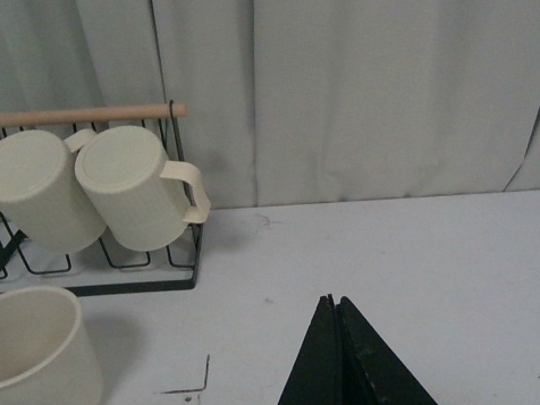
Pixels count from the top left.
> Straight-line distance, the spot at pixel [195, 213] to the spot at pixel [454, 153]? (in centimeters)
34.1 cm
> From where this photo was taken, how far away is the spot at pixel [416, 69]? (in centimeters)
49.4 cm
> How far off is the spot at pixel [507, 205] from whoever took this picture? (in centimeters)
60.4 cm
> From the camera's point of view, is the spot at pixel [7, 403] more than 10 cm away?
Yes
